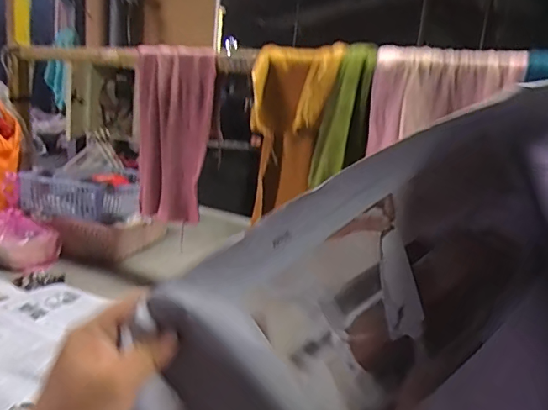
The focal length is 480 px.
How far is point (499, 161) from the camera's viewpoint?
36.1 centimetres

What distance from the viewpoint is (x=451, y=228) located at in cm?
35.4

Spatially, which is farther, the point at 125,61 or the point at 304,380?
the point at 125,61

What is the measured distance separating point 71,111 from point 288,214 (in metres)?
2.53

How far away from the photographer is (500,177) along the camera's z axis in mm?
364

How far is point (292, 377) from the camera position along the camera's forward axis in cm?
32.0

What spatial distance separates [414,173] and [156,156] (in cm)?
75.6

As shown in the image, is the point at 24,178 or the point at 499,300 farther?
the point at 24,178

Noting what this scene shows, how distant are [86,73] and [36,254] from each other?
4.947ft

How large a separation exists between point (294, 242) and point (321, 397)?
0.11 meters

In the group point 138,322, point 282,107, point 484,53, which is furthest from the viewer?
point 282,107

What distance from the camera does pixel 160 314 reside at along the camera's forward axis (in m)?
0.32

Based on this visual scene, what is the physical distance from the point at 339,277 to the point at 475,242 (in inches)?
4.08

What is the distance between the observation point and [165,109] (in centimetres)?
98.6

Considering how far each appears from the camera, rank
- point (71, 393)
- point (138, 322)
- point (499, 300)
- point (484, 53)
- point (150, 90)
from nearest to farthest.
point (71, 393) < point (138, 322) < point (499, 300) < point (484, 53) < point (150, 90)

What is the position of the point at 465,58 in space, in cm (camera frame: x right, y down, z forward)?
(25.9, -19.8, 64.6)

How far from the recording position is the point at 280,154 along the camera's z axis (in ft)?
2.95

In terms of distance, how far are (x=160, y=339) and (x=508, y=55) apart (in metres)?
0.56

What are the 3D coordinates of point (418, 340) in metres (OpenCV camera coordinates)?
(0.101, 0.096, 0.336)

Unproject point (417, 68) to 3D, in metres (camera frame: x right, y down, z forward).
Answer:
(0.204, -0.194, 0.679)

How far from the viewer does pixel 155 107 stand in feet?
3.28

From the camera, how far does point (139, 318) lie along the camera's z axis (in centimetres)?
31.1

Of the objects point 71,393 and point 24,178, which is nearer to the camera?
point 71,393
